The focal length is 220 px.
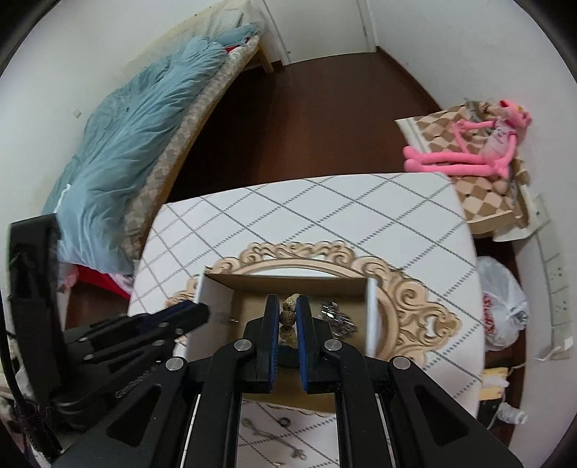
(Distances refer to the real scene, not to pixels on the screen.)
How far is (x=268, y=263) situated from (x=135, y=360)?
0.723 ft

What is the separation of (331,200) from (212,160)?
1.118 meters

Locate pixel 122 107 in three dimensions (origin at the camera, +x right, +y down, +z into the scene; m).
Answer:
(-1.330, -1.124, 1.168)

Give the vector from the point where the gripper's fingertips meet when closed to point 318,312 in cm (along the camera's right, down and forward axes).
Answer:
(3.5, 3.9, 11.2)

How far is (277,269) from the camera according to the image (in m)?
0.287

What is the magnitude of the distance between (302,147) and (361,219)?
0.870 metres

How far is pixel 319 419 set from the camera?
19.1 cm

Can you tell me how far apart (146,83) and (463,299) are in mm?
2097

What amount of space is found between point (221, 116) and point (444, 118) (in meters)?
1.509

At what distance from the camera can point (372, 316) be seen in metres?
0.162

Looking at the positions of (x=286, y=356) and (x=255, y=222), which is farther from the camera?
(x=255, y=222)

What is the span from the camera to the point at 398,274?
23.5 cm

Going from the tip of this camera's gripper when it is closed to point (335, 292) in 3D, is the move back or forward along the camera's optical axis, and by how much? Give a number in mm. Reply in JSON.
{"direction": "forward", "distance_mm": 97}

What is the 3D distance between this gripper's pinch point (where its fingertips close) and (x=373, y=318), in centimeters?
7.8

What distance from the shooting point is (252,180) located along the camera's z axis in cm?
102.2

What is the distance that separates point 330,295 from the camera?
0.790 feet

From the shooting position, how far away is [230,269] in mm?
311

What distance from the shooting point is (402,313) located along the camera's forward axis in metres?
0.216

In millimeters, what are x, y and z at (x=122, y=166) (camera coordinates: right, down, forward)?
(-432, -209, 441)

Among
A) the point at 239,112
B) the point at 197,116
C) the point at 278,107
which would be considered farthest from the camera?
the point at 239,112

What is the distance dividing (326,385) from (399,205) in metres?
0.267

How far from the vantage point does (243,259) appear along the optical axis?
310 millimetres

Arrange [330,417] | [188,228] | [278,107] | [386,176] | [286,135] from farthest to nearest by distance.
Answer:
[278,107], [286,135], [188,228], [386,176], [330,417]

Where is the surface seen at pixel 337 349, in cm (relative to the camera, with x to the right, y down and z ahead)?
(1.9, 3.9, 7.5)

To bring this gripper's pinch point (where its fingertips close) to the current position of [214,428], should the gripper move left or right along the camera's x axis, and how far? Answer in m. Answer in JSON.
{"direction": "left", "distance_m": 0.020}

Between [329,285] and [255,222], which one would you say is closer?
[329,285]

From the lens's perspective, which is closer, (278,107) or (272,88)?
(278,107)
